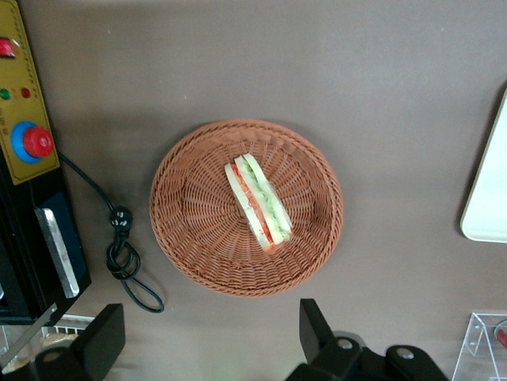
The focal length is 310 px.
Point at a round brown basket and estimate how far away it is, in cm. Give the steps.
Pixel: (184, 229)
Edges: (149, 208), (343, 208)
Size in pixels = 343 - 149 = 194 px
Actual size: about 29.2 cm
Depth = focal length * actual size / size in pixels = 310 * 29.2 / 194 = 46.7 cm
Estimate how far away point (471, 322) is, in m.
0.585
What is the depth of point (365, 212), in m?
0.515
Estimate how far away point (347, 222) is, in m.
0.523
